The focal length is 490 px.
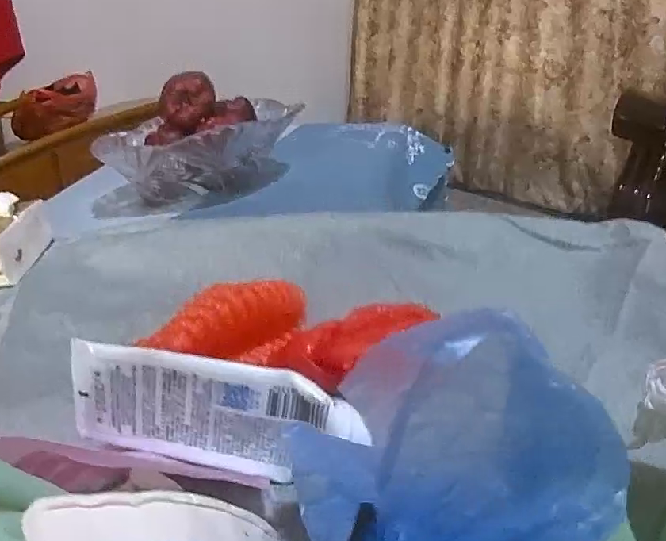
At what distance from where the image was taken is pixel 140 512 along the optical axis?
12.0 centimetres

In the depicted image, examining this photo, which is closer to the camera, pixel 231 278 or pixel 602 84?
pixel 231 278

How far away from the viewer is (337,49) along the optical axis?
2278 millimetres

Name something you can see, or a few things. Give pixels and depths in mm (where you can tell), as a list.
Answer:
- white tube (193,406): 177 mm
- orange net bag (257,319)
- crumpled blue plastic bag (495,422): 92 mm

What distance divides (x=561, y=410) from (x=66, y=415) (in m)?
0.252

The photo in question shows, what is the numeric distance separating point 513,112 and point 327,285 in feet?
6.273

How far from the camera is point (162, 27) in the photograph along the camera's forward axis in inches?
62.28

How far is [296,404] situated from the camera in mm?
178

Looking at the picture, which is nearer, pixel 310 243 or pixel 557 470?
pixel 557 470

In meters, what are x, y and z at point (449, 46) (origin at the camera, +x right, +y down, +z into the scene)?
(0.464, -1.042, 2.007)

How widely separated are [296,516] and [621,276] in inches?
10.36

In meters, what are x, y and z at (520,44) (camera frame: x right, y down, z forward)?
(0.717, -1.006, 1.806)

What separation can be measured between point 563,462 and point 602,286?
0.252 meters

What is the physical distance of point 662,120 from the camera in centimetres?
91.1

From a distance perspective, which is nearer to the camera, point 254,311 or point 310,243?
point 254,311

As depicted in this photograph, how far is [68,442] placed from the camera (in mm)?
217

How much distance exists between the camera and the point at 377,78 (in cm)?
230.7

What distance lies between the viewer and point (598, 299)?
0.285 m
